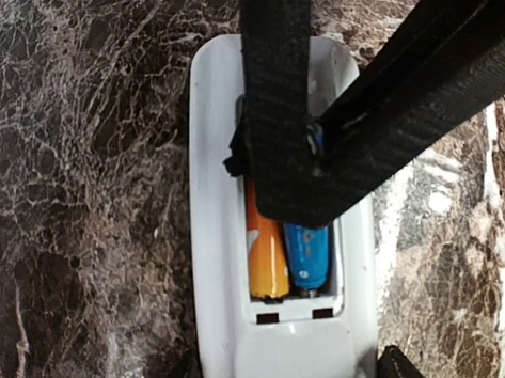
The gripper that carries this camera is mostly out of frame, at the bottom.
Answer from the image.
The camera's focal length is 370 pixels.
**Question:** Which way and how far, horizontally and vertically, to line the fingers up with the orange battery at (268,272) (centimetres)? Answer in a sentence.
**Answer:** To point right at the orange battery at (268,272), I need to shift 0.6 cm left and 3.0 cm up.

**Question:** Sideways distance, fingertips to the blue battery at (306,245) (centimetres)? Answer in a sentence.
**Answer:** The side offset from the fingertips to the blue battery at (306,245) works out to 0.3 cm right.

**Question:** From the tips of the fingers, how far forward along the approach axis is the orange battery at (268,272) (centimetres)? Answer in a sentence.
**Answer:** The along-axis distance from the fingertips to the orange battery at (268,272) works out to 0.6 cm.

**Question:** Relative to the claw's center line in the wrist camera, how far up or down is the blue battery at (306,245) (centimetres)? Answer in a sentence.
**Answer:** The TCP, moving up or down in the tool frame to center on the blue battery at (306,245), needs to go 3.6 cm up.

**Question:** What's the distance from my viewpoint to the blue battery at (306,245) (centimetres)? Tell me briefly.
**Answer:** The blue battery at (306,245) sits 8.6 cm from the camera.

